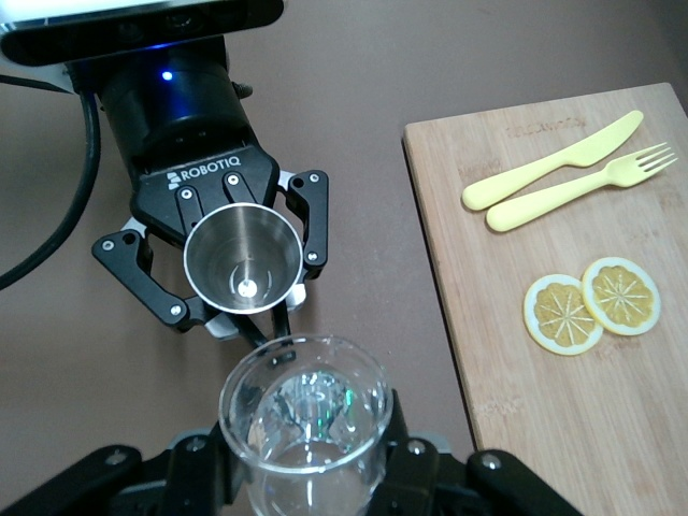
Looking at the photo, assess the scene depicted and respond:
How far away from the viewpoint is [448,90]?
38.3 centimetres

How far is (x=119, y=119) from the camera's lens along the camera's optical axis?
195 mm

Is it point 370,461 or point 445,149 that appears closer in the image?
point 370,461

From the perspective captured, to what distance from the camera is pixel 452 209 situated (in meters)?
0.330

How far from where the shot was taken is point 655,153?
1.105ft

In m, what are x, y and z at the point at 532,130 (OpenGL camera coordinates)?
(0.157, 0.109, -0.348)

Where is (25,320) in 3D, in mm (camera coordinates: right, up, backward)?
(-259, -49, -332)

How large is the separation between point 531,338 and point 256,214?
0.731 ft

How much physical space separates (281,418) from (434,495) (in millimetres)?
54

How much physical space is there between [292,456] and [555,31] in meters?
0.449

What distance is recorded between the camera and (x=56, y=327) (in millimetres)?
330

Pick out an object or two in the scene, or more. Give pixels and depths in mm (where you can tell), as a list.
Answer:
- steel cup (243, 261): 191 mm
- clear glass (305, 415)

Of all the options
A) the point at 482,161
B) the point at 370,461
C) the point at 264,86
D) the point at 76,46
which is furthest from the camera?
the point at 264,86

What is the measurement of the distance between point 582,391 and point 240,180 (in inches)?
10.50

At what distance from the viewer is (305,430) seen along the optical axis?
0.129 metres

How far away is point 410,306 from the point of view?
1.069 feet

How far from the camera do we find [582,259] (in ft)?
1.032

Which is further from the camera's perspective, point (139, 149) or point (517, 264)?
point (517, 264)
